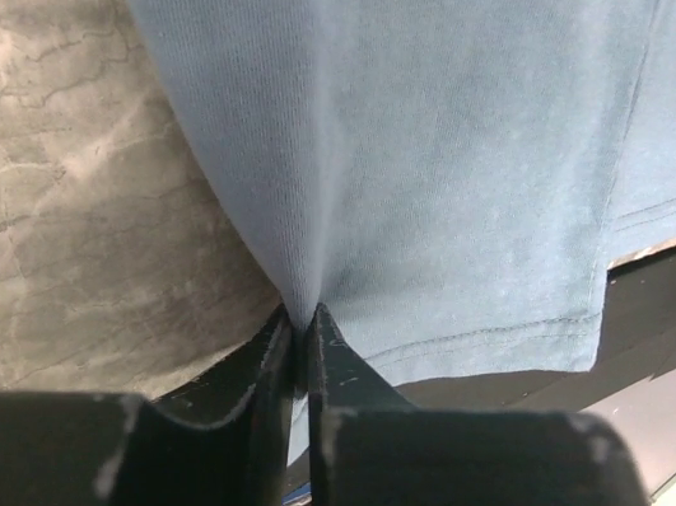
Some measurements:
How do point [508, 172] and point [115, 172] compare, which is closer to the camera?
That would be point [115, 172].
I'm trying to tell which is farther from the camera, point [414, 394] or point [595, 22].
Farther: point [414, 394]
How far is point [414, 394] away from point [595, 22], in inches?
Roughly 5.7 in.
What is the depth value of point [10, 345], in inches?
I'd say 4.5 in.
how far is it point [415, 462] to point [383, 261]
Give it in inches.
Close to 4.7 in.
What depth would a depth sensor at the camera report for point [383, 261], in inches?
Close to 5.9 in.
